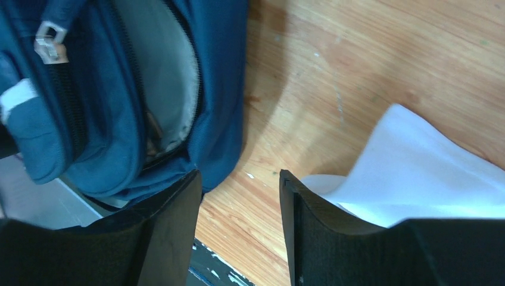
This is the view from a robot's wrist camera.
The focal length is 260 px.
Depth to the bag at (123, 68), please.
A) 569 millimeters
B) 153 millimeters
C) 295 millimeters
B) 153 millimeters
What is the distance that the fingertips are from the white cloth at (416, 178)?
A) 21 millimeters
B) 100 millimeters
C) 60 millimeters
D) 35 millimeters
B) 100 millimeters
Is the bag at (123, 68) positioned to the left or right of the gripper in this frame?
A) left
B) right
A) left
